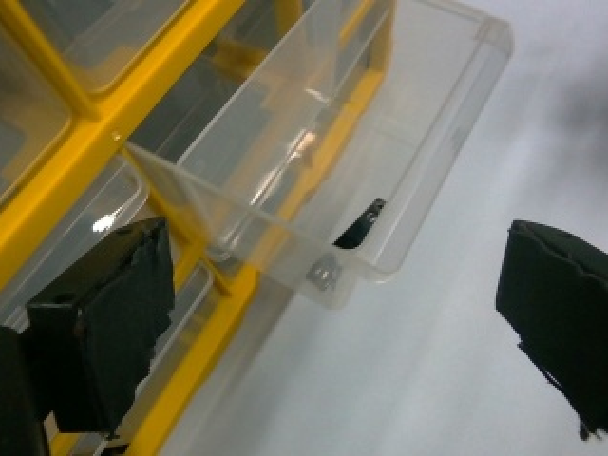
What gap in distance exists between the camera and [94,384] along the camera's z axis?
66 mm

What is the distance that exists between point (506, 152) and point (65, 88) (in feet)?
1.148

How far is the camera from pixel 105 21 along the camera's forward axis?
129 millimetres

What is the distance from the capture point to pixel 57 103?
12.0 cm

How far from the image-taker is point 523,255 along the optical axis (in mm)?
87

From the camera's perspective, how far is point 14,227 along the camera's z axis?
0.375 ft

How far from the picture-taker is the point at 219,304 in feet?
0.960

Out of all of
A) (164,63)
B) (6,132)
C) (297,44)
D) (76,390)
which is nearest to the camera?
(76,390)

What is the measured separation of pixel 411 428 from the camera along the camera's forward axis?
277mm

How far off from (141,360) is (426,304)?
264 mm

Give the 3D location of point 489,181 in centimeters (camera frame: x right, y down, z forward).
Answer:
(15.8, -4.0, 35.2)

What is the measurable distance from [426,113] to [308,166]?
13.5 cm

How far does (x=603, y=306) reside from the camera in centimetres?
6.8

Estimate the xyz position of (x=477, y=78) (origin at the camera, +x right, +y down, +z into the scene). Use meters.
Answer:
(0.064, -0.055, 0.153)

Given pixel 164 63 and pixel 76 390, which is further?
pixel 164 63

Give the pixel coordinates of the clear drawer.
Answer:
(342, 179)

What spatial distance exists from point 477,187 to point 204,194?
10.96 inches

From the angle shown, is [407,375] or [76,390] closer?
[76,390]
